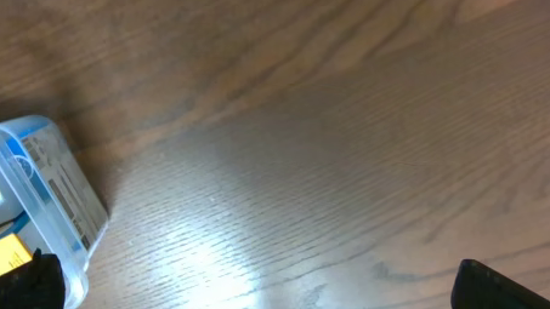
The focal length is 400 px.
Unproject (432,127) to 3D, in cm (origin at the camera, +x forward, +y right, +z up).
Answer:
(34.3, 13.5, 2.3)

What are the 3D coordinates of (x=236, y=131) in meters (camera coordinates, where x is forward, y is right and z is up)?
(0.326, -0.032, 0.019)

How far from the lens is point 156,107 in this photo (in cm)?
31.3

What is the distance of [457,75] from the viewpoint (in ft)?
1.09

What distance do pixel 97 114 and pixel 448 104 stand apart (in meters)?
0.29

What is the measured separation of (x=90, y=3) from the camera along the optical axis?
287 millimetres

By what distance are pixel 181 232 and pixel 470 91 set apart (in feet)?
0.90

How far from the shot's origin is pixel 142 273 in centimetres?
35.0

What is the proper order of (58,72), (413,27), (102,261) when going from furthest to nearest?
1. (102,261)
2. (413,27)
3. (58,72)

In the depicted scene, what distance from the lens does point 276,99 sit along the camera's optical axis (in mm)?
322

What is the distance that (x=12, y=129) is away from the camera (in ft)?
0.82

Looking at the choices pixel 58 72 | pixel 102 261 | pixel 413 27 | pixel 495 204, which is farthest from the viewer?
pixel 495 204

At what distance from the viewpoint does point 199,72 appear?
310 millimetres

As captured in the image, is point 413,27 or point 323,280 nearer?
point 413,27

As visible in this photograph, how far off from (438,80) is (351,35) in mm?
84

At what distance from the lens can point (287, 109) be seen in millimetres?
325

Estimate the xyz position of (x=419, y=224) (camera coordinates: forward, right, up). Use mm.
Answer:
(366, 131, -64)

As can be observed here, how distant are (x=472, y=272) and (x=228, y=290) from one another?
0.994 ft

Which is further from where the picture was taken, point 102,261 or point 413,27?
point 102,261

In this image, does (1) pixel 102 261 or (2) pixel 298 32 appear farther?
(1) pixel 102 261

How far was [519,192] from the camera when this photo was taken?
36.8 centimetres

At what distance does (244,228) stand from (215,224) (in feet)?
0.09

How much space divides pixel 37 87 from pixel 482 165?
15.01 inches
